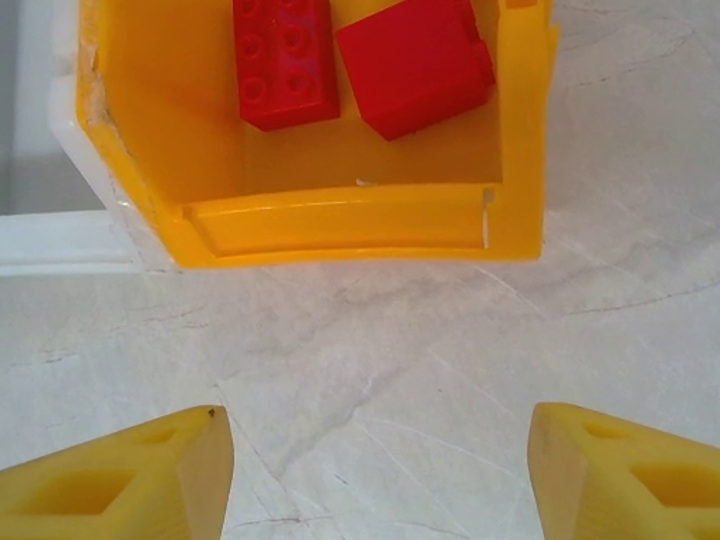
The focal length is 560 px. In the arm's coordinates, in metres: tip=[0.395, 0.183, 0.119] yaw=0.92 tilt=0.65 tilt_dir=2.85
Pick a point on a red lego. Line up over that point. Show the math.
Red lego: at (283, 22)
Going straight down, the gripper lands at: (456, 367)
Offset right in the image ≈ -0.054 m
Offset up in the image ≈ 0.121 m
Image right, in the arm's axes = (cos(yaw), sin(yaw)) = (cos(0.92), sin(0.92)) = (0.606, 0.796)
Image up, in the arm's axes = (-sin(yaw), cos(yaw)) = (-0.796, 0.606)
Move = offset right · image right + offset up · image up = -0.054 · (0.606, 0.796) + 0.121 · (-0.796, 0.606) = (-0.129, 0.030) m
Goal = tip + move = (0.395, 0.183) + (-0.129, 0.030) = (0.266, 0.213) m
Length of the move = √((-0.129)² + 0.030²) = 0.132 m
Already lined up (within 0.02 m)? 0.132 ≥ 0.02, so no
